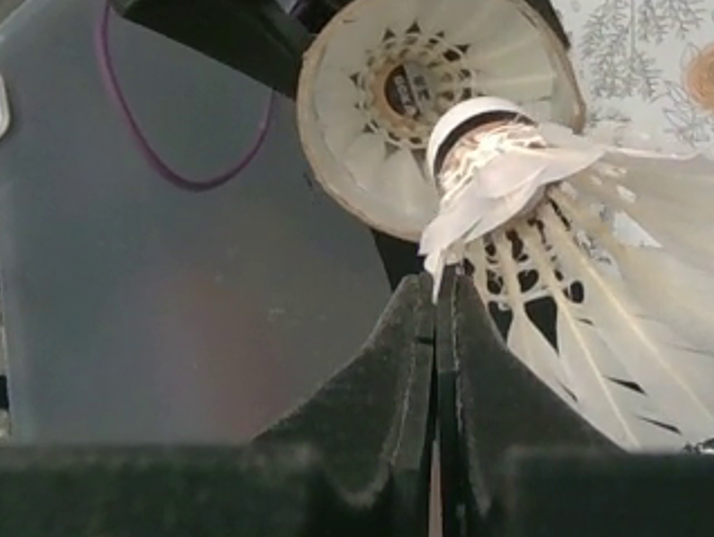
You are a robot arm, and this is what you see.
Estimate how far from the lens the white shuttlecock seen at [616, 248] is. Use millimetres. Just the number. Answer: 167
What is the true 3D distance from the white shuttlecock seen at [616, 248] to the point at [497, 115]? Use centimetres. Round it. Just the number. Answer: 4
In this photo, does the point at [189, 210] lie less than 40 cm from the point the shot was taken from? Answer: Nope
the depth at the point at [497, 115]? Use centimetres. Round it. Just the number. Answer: 18
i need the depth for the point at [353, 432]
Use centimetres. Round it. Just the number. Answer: 8
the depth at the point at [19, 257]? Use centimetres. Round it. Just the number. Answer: 83
